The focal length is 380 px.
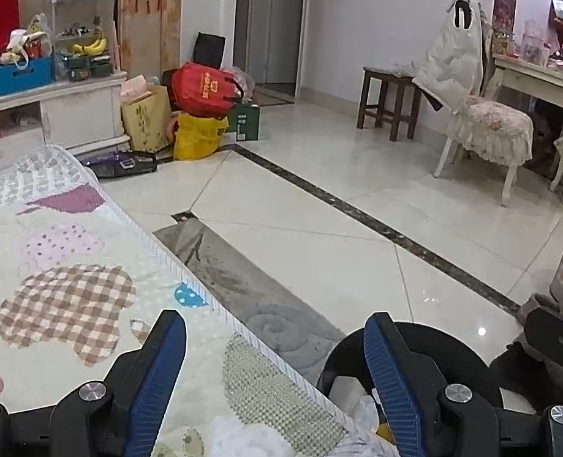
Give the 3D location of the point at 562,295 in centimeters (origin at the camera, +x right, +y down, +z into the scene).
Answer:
(103.2, 24.4, 108.8)

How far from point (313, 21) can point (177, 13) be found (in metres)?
1.66

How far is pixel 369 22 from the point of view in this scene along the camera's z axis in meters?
2.66

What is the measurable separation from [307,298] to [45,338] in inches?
34.62

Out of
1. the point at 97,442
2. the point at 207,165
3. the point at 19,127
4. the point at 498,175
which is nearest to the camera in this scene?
the point at 97,442

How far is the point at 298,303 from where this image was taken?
1.06 metres

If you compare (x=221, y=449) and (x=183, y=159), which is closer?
(x=221, y=449)

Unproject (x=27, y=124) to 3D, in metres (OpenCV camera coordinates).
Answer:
(-1.196, -0.494, 1.440)

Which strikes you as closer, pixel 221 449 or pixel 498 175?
pixel 221 449

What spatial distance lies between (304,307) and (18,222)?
0.80 m

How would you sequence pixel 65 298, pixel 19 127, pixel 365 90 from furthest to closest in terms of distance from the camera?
pixel 365 90 > pixel 19 127 > pixel 65 298

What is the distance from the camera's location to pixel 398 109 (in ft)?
8.10

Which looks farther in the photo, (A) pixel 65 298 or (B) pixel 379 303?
(B) pixel 379 303

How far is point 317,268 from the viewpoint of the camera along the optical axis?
1.21m

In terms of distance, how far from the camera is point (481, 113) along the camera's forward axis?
5.614 feet

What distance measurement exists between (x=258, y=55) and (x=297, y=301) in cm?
350.0

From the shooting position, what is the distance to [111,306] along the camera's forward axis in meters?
0.29

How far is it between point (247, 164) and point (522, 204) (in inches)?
62.53

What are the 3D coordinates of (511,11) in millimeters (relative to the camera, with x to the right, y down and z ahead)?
(1744, -1637, 2115)

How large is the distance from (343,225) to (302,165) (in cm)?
61.4

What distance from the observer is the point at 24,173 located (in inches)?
20.60

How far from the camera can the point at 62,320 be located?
0.894 ft

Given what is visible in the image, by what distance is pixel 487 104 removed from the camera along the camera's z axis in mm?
1751
